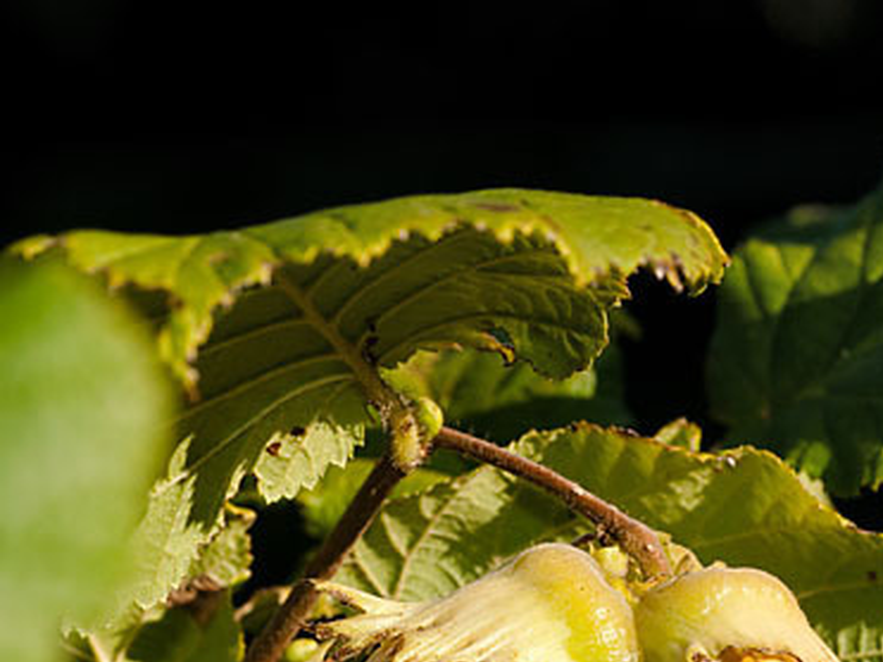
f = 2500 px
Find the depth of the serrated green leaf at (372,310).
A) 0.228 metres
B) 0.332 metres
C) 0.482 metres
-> A
